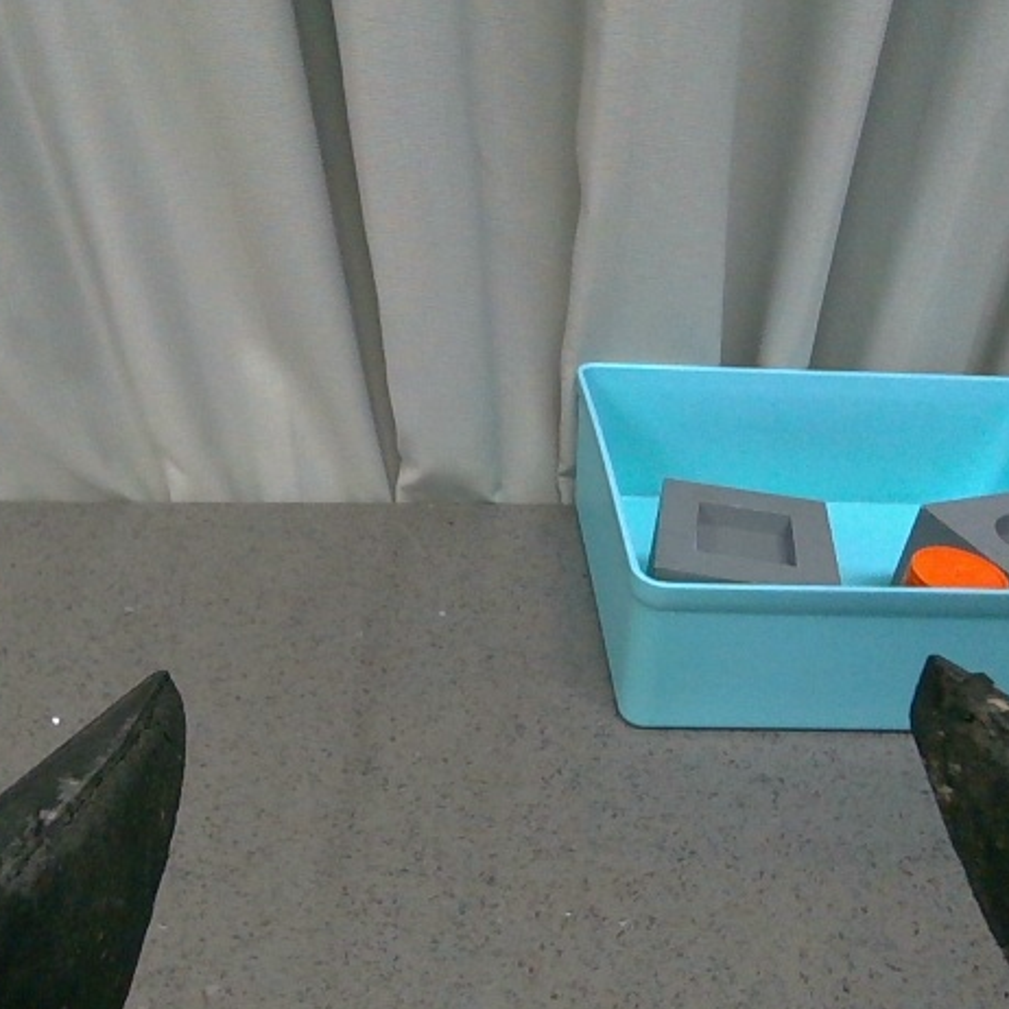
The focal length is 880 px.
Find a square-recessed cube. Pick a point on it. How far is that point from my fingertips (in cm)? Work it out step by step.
Where the fingertips would meet: at (543, 692), depth ~ 10.2 cm
Square-recessed cube: at (715, 531), depth ~ 47.3 cm
Forward = object depth - fingertip depth = 47.3 - 10.2 = 37.1 cm
Right of the fingertips ~ 13.1 cm
Down from the fingertips ~ -2.0 cm
Straight-line distance = sqrt(forward**2 + right**2 + down**2) = sqrt(37.1**2 + 13.1**2 + (-2.0)**2) = 39.4 cm
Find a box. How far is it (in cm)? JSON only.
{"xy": [715, 671], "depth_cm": 42.1}
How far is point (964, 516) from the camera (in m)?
0.480
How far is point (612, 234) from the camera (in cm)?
51.9
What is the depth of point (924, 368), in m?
0.601
